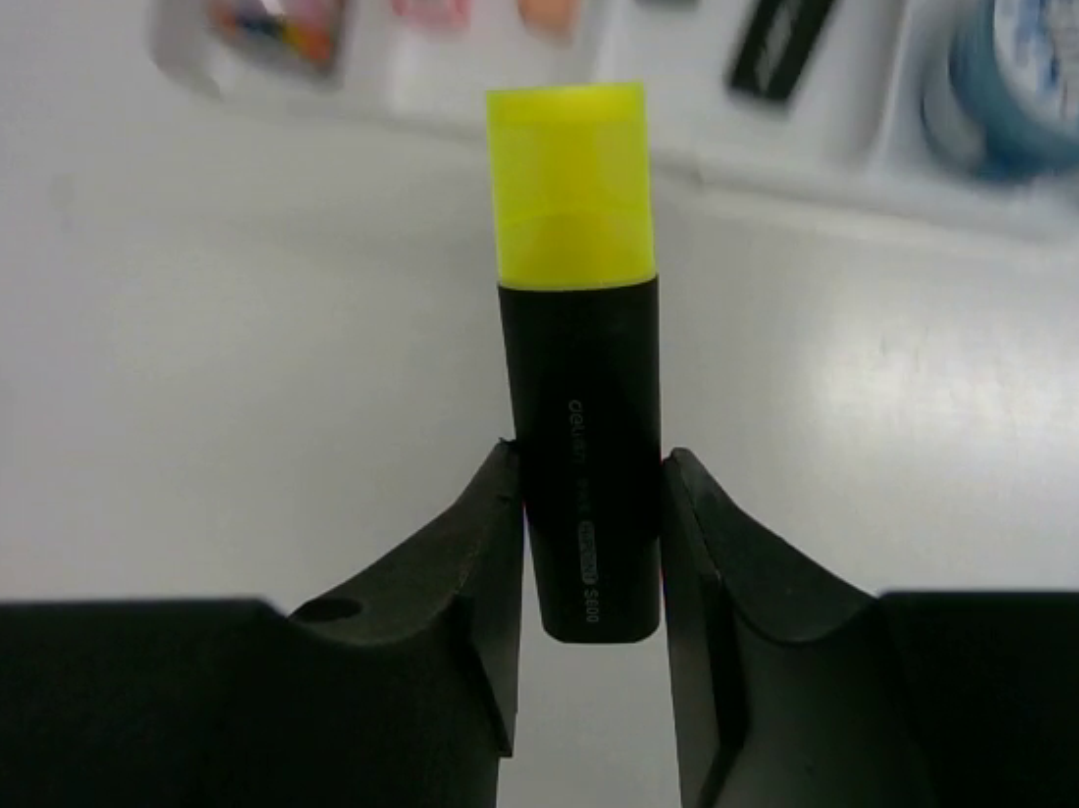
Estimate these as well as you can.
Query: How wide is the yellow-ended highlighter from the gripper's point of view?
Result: 2.6 cm.
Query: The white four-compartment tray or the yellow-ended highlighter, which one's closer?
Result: The yellow-ended highlighter.
